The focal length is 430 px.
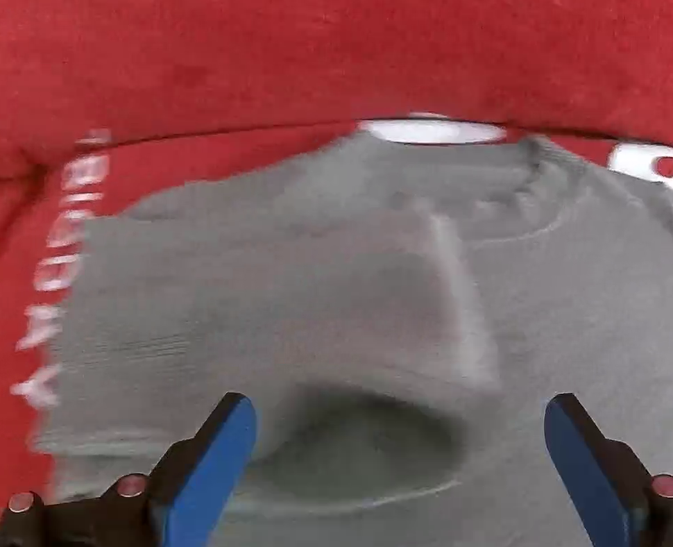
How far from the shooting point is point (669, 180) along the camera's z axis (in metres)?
0.267

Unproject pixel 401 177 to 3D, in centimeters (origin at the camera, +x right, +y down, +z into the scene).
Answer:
(4.0, -6.0, 26.1)

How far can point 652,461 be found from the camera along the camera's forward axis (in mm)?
147

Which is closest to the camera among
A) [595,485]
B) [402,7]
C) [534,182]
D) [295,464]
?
[595,485]

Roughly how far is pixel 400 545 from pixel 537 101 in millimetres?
283

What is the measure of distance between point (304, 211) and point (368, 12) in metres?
0.123

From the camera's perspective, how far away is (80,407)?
17.3cm

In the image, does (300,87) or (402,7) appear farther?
(300,87)

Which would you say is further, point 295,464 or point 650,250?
point 650,250

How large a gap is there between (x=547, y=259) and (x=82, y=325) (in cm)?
25.8

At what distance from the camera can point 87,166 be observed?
0.296 meters

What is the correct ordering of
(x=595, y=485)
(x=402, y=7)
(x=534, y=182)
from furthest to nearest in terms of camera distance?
(x=534, y=182), (x=402, y=7), (x=595, y=485)

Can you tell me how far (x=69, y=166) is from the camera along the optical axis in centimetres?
30.7

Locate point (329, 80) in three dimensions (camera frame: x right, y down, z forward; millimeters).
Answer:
(-8, -124, 257)

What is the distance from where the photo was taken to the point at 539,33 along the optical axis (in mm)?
213

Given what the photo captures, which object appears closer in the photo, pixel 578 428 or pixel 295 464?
pixel 578 428

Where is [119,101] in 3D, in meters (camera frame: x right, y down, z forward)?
(-0.160, -0.122, 0.263)

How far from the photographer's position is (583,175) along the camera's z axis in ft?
0.849

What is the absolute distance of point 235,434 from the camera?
0.100 meters

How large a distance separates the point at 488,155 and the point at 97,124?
0.293m

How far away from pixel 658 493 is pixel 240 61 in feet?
0.926

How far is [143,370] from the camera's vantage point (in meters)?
0.186

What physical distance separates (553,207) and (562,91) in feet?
0.290
